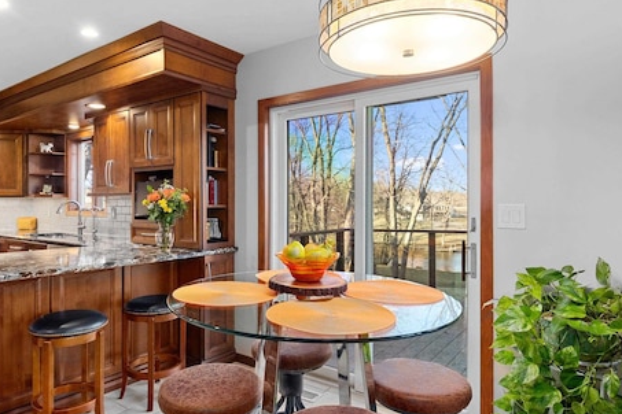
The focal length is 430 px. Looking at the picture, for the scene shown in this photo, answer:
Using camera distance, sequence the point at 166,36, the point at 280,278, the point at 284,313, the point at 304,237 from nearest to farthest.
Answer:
1. the point at 284,313
2. the point at 280,278
3. the point at 166,36
4. the point at 304,237

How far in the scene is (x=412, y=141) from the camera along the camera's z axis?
10.1 ft

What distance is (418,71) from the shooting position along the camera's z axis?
5.89 feet

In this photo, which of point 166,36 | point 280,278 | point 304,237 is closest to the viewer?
point 280,278

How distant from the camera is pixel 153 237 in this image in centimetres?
386

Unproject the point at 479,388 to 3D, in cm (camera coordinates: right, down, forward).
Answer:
(96, 105, 250)

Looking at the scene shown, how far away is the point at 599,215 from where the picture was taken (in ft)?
7.15

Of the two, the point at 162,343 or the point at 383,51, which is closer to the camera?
the point at 383,51

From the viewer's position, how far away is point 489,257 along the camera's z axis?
2445mm

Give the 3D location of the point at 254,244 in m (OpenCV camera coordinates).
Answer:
(-0.48, 0.32, 3.55)

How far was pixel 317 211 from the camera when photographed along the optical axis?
349 cm

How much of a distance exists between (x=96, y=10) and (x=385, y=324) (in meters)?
2.66

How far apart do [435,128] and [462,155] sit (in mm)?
272

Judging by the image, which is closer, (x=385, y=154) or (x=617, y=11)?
(x=617, y=11)

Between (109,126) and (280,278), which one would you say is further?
(109,126)

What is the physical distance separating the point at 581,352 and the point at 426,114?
1.73m

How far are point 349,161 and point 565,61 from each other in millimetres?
1451

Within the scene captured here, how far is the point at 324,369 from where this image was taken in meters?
3.23

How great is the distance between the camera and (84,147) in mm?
5380

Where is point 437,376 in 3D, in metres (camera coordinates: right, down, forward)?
(0.50, 0.68, 1.74)

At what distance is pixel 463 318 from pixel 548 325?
1.34m

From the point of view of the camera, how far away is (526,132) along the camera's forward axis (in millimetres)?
2361

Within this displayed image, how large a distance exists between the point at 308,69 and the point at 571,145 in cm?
182
